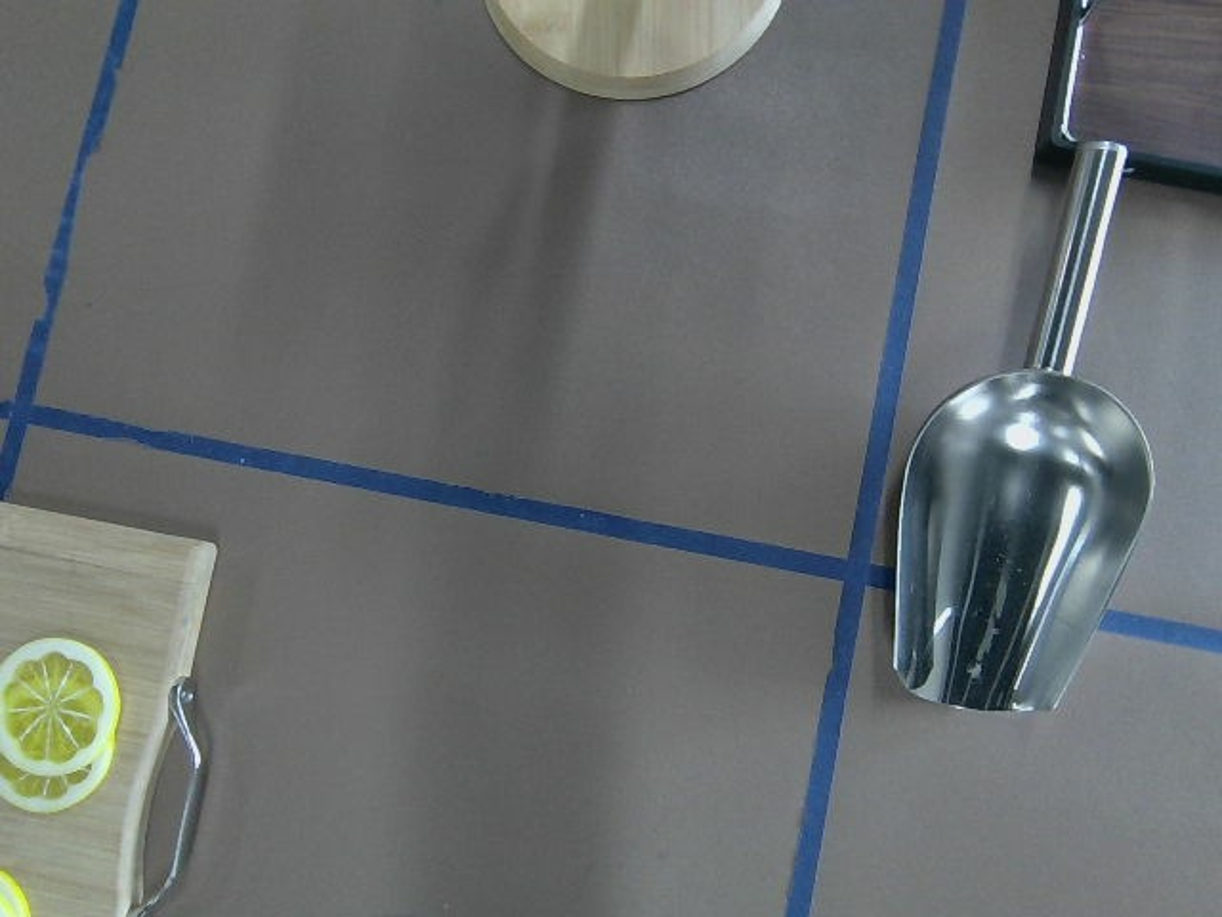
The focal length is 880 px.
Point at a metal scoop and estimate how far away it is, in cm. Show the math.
Position in the image: (1024, 543)
Edge pixels: (954, 394), (1153, 477)
Apparent span = √((1153 − 954)² + (477 − 394)²) = 216 px
Physical span ≈ 8.4 cm
Distance = focal length × physical span ÷ apparent span = 880 × 8.4 ÷ 216 = 34.2 cm
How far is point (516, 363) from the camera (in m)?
0.41
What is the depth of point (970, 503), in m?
0.36
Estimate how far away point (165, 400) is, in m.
0.42
